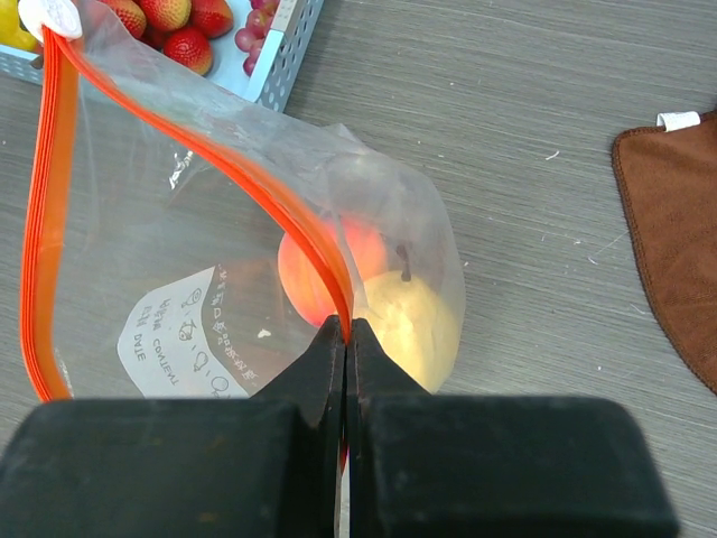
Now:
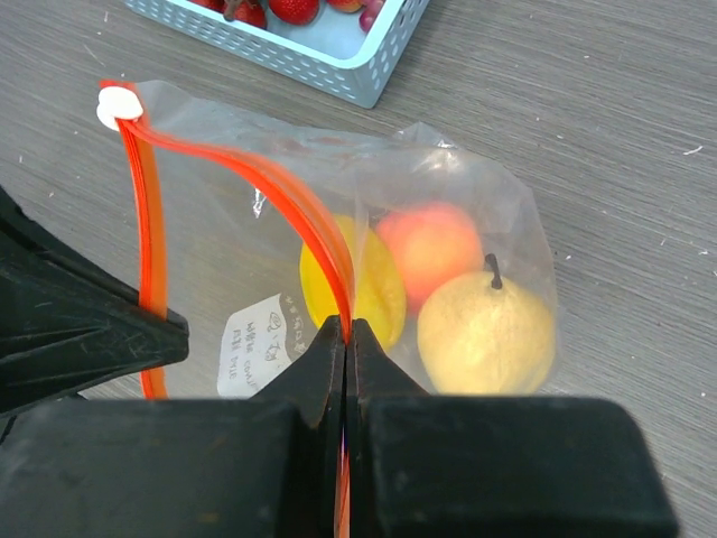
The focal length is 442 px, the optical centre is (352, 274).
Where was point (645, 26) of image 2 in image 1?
[495, 54]
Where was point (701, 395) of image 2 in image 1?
[598, 368]
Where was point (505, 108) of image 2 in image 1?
[389, 135]
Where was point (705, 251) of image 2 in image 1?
[578, 241]
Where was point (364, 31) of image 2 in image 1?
[247, 76]
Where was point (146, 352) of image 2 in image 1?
moved
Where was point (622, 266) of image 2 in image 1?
[513, 264]
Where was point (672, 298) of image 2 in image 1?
[560, 286]
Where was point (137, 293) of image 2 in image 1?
moved
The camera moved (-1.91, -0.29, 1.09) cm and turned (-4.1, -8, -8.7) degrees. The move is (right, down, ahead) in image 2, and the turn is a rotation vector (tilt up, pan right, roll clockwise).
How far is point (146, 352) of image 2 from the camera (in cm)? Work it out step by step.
Same point in image 1: it moved, so can't triangulate
Estimated depth: about 18.6 cm
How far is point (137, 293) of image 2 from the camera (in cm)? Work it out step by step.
Same point in image 1: it moved, so can't triangulate
Estimated depth: about 19.0 cm
